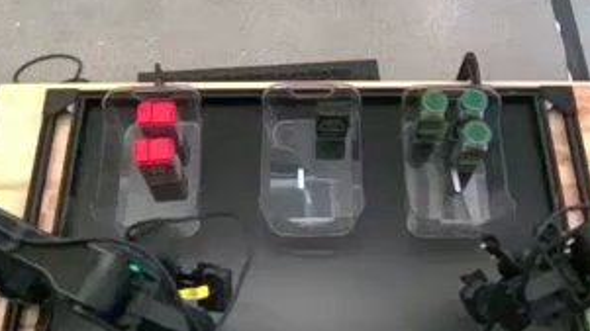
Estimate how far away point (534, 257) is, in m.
0.805
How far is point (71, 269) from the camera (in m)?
0.638
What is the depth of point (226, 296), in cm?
78.2
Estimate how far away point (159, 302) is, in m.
0.694
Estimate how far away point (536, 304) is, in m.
0.709
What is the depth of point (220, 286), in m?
0.778
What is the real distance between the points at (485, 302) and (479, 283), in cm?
2.6
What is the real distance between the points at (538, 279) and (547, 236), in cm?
15.3
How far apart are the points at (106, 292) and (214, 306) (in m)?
0.175
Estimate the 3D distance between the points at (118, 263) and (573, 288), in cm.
50.7
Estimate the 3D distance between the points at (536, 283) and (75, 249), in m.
0.514
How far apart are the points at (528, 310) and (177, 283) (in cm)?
42.4
